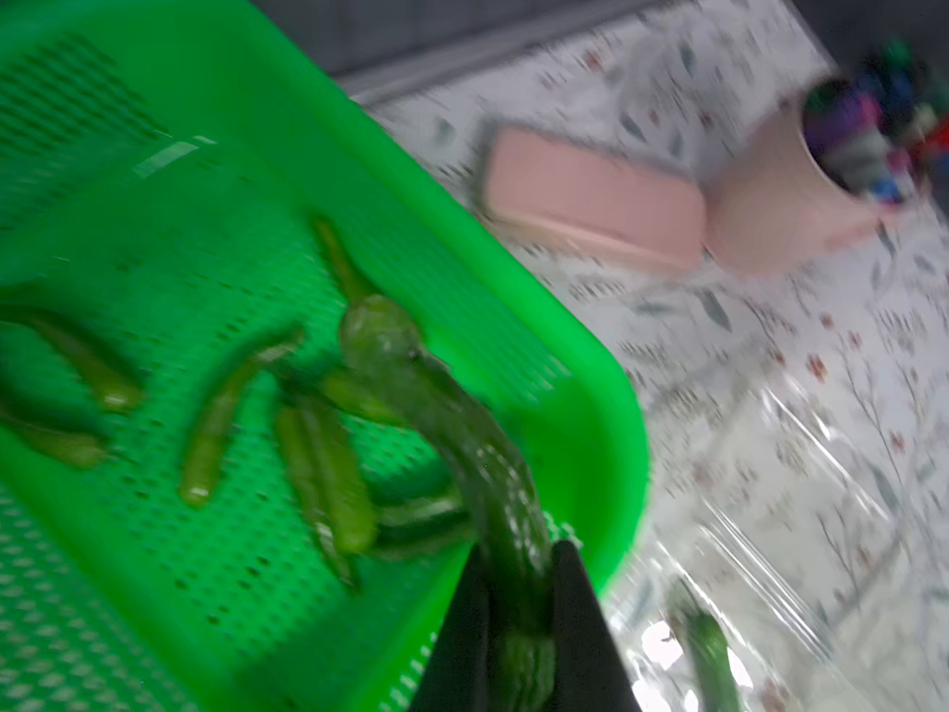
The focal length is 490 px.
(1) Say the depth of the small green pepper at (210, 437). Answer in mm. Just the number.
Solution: 260
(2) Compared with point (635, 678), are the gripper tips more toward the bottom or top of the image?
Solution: top
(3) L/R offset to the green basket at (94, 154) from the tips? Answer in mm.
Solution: 250 left
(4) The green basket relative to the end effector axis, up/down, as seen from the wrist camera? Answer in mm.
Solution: 26 up
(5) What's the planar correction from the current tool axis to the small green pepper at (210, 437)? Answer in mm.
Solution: 165 left, 95 down
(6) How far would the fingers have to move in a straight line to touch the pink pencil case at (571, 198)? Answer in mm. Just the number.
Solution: 269
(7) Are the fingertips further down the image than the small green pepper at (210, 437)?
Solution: yes
